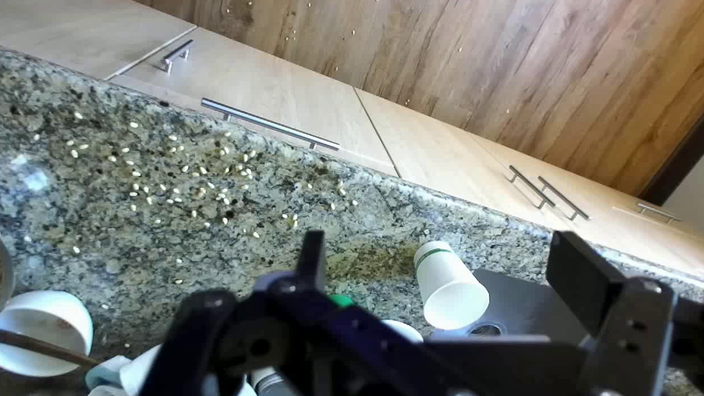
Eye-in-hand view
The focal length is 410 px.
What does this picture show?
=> A robot gripper is over a speckled granite kitchen counter with white cups and scattered pale seed-like bits on it, beside light wood cabinets and a wood floor.
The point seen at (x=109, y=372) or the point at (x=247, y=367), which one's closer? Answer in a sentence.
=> I'd say the point at (x=247, y=367).
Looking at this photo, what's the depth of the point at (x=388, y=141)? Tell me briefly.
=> Approximately 88.1 centimetres.
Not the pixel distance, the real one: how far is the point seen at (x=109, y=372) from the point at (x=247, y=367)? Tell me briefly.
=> 53.0 centimetres or so.
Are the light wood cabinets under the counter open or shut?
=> The cabinets are shut.
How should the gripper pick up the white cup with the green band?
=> Grip it gently around its sides.
